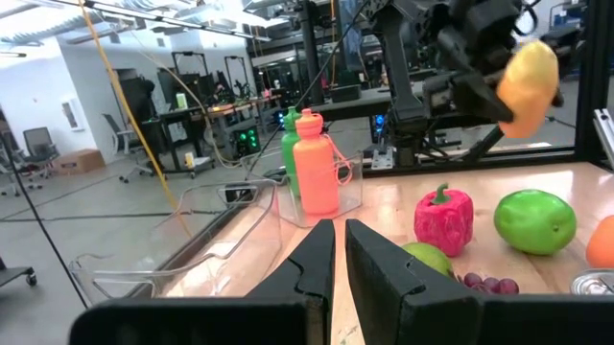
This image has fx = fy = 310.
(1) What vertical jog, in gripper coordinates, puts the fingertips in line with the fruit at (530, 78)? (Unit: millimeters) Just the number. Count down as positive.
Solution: -41
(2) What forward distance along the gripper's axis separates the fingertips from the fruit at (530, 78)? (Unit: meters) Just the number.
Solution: 0.243
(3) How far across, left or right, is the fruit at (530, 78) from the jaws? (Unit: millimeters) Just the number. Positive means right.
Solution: 221
